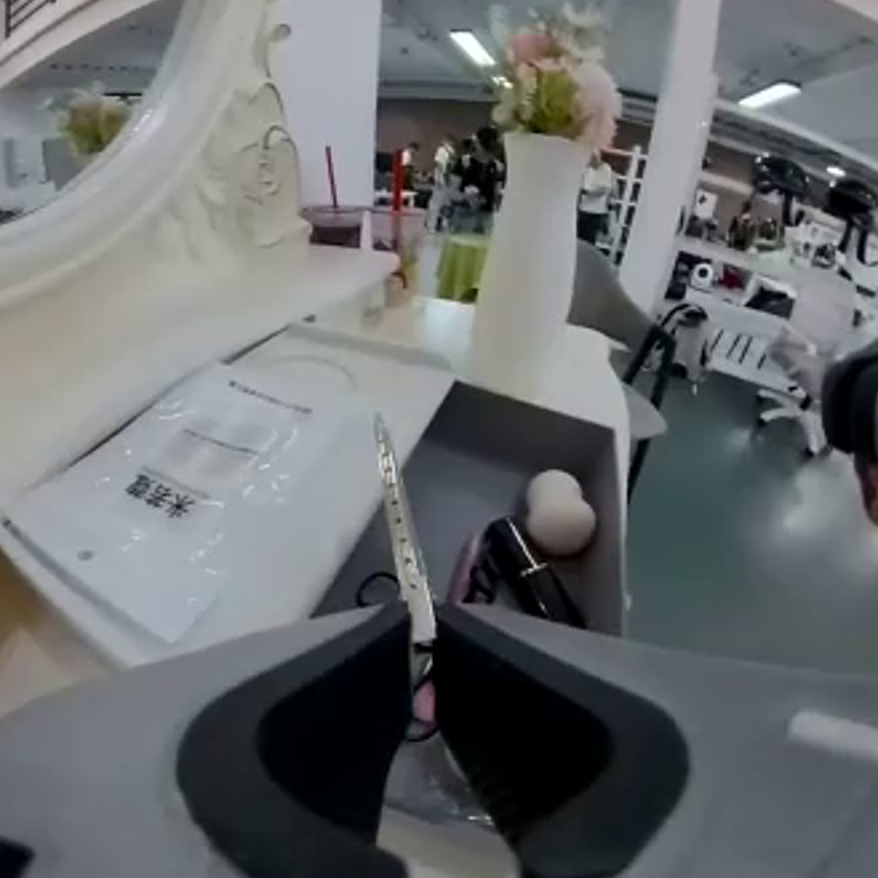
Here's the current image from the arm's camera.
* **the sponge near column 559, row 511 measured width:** 39 mm.
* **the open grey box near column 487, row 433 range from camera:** 295 mm.
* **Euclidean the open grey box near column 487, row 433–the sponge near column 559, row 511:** 88 mm.
